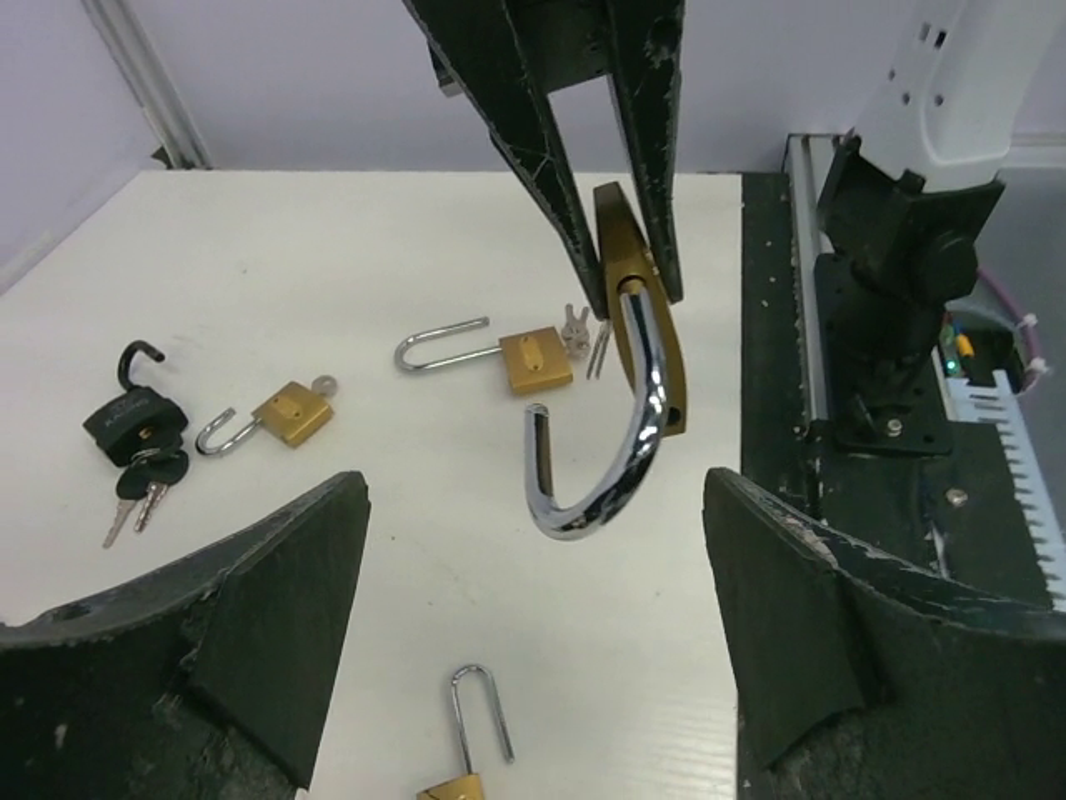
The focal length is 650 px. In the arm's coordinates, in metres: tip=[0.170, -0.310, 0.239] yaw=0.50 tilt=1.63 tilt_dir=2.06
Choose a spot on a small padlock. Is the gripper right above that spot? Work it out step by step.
Small padlock: at (127, 425)
Spot straight below the gripper: (536, 496)
Error right in the picture ≈ -0.316 m
Error up in the picture ≈ 0.212 m
Picture right, in the arm's axes = (cos(yaw), sin(yaw)) = (cos(0.50), sin(0.50)) = (0.878, 0.479)
Picture up, in the arm's axes = (-sin(yaw), cos(yaw)) = (-0.479, 0.878)
Move = error right * picture right + error up * picture up = -0.316 * (0.878, 0.479) + 0.212 * (-0.479, 0.878) = (-0.379, 0.035) m
Goal = tip + move = (0.170, -0.310) + (-0.379, 0.035) = (-0.209, -0.275) m
Distance to move = sqrt((-0.379)^2 + 0.035^2) = 0.381 m
Lined up (within 0.02 m)? 0.381 >= 0.02, so no
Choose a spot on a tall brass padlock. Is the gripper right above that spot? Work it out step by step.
Tall brass padlock: at (293, 415)
Spot straight below the gripper: (536, 496)
Error right in the picture ≈ -0.203 m
Error up in the picture ≈ 0.223 m
Picture right, in the arm's axes = (cos(yaw), sin(yaw)) = (cos(0.50), sin(0.50)) = (0.878, 0.479)
Picture up, in the arm's axes = (-sin(yaw), cos(yaw)) = (-0.479, 0.878)
Move = error right * picture right + error up * picture up = -0.203 * (0.878, 0.479) + 0.223 * (-0.479, 0.878) = (-0.285, 0.099) m
Goal = tip + move = (0.170, -0.310) + (-0.285, 0.099) = (-0.115, -0.211) m
Distance to move = sqrt((-0.285)^2 + 0.099^2) = 0.302 m
Lined up (within 0.02 m)? 0.302 >= 0.02, so no
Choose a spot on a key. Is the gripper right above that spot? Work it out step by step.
Key: at (164, 470)
Spot straight below the gripper: (536, 496)
Error right in the picture ≈ -0.290 m
Error up in the picture ≈ 0.185 m
Picture right, in the arm's axes = (cos(yaw), sin(yaw)) = (cos(0.50), sin(0.50)) = (0.878, 0.479)
Picture up, in the arm's axes = (-sin(yaw), cos(yaw)) = (-0.479, 0.878)
Move = error right * picture right + error up * picture up = -0.290 * (0.878, 0.479) + 0.185 * (-0.479, 0.878) = (-0.343, 0.024) m
Goal = tip + move = (0.170, -0.310) + (-0.343, 0.024) = (-0.173, -0.286) m
Distance to move = sqrt((-0.343)^2 + 0.024^2) = 0.344 m
Lined up (within 0.02 m)? 0.344 >= 0.02, so no
